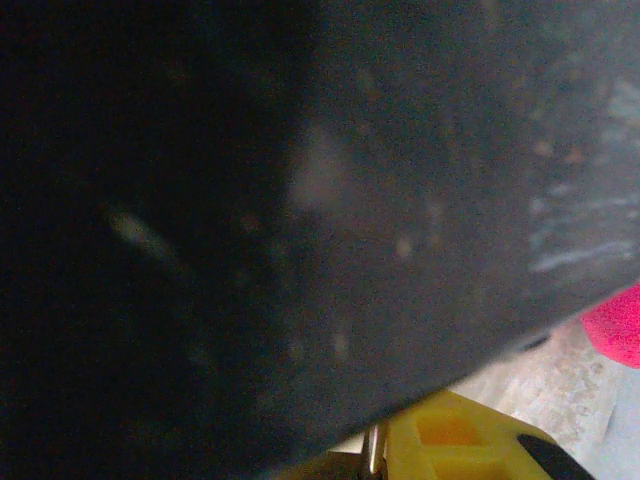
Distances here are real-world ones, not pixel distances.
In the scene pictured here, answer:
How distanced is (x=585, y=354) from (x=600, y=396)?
0.341ft

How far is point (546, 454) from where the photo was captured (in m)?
0.057

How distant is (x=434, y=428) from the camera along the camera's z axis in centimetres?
7.2

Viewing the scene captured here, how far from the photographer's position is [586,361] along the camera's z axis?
33.7 centimetres

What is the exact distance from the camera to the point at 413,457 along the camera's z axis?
0.187ft

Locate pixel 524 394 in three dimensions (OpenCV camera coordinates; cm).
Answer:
(14.2, 10.1, 26.2)

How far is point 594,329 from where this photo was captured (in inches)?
10.55

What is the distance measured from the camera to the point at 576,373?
32.5cm

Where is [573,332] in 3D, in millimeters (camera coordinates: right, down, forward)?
(200, 69, 300)

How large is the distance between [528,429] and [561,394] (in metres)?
0.311

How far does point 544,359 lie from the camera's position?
27.3 centimetres

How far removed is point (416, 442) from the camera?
61 millimetres

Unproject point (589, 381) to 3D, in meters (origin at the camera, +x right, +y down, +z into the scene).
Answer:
(0.254, 0.127, 0.357)

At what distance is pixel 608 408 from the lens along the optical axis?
42.6 cm
